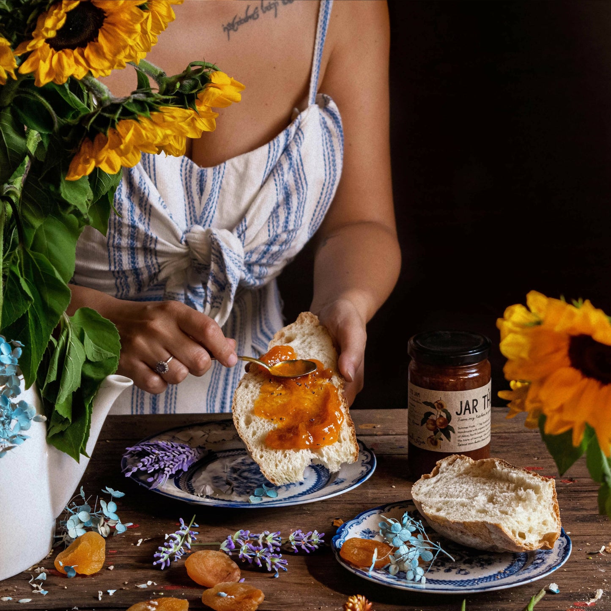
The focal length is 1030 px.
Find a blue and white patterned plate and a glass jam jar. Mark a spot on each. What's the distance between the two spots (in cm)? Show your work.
Blue and white patterned plate: at (244, 473), depth: about 81.2 cm
Glass jam jar: at (447, 398), depth: about 77.0 cm
Offset across the image: about 16.7 cm
Depth offset = 81.2 - 77.0 = 4.2 cm
Straight-line distance = sqrt(offset across the image^2 + depth offset^2) = sqrt(16.7^2 + 4.2^2) = 17.2 cm
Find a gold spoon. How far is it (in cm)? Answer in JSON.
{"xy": [283, 366], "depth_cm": 86.3}
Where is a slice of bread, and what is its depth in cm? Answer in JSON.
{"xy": [259, 428], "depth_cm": 81.4}
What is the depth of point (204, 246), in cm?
100.1
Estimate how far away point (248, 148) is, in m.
1.067
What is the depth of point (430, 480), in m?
0.746
